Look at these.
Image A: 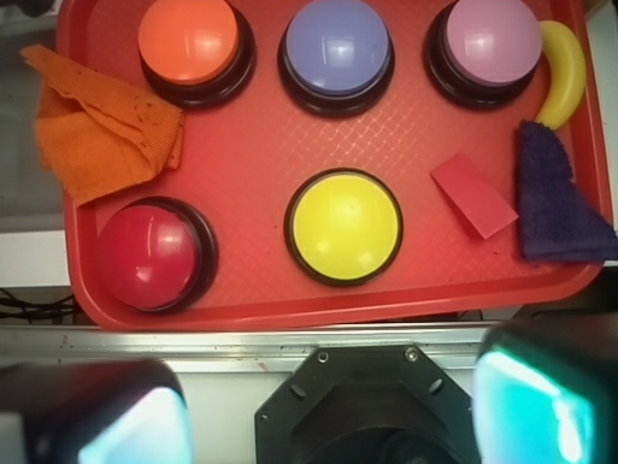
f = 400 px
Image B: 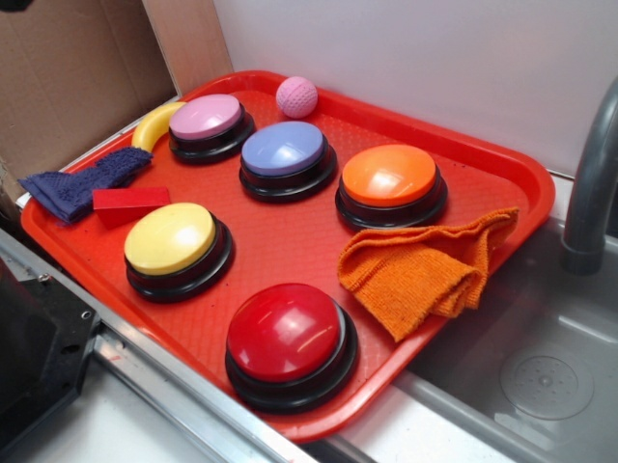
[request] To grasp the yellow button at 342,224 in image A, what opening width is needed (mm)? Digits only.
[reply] 82
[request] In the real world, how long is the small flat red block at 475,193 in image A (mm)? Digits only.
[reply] 66
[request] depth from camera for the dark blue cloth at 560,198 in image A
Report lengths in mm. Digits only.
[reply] 289
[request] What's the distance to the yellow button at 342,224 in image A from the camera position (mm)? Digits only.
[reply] 271
